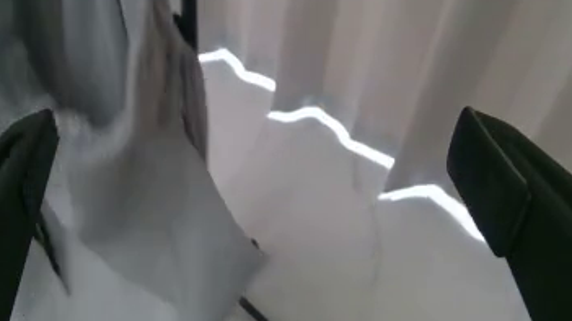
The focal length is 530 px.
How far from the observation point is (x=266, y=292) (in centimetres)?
124.1

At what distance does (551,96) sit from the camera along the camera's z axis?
1.117 meters

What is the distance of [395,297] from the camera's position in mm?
1268

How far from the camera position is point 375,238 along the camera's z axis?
1.373m

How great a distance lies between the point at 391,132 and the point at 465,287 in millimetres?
429

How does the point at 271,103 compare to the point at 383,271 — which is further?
the point at 271,103

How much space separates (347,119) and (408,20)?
0.389 meters

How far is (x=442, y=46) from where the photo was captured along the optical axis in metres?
1.188

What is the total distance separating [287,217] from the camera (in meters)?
1.391

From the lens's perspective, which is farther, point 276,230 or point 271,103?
point 271,103

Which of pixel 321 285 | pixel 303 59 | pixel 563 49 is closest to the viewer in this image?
pixel 563 49

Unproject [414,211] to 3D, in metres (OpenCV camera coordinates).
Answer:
(0.333, 0.131, 1.442)

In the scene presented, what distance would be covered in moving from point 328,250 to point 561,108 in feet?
1.951

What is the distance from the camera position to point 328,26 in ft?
4.717

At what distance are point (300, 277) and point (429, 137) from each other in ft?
1.541

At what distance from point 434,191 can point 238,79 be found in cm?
71.7

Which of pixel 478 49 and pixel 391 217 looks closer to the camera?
pixel 478 49

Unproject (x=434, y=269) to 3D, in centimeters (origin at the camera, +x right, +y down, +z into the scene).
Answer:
(35.1, 26.2, 132.9)

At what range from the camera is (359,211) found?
142.6 cm

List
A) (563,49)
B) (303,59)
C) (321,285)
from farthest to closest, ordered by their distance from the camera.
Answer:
(303,59), (321,285), (563,49)

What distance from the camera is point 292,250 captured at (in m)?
1.328

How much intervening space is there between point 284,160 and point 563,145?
682 millimetres

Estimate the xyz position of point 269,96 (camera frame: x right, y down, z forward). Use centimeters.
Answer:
(-5.7, -20.7, 169.6)
